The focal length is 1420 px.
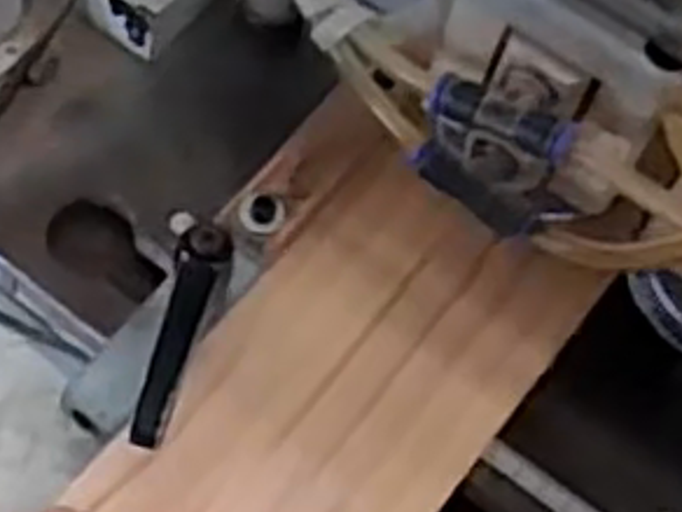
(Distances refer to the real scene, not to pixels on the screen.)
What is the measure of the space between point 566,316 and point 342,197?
9.2 cm

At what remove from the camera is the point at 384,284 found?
0.545 m

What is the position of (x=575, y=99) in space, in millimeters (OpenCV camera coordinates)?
(72, -50, 467)

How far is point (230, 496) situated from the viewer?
1.644 feet

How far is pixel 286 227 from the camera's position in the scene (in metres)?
0.538

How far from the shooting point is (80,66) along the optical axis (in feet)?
1.915

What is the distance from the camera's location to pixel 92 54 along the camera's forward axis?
0.586 meters

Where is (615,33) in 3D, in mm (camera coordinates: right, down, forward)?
(82, -68, 450)

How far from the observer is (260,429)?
0.515 metres

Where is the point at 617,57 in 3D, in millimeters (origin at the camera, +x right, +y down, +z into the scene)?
(82, -60, 449)

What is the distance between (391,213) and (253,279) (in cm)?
6.2

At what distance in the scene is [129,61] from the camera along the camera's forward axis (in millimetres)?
590

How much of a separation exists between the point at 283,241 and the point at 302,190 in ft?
0.073

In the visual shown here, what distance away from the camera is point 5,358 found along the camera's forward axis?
54.6cm

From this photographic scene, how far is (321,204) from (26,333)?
0.126 meters

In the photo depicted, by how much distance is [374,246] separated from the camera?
0.549m

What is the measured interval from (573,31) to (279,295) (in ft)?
0.493
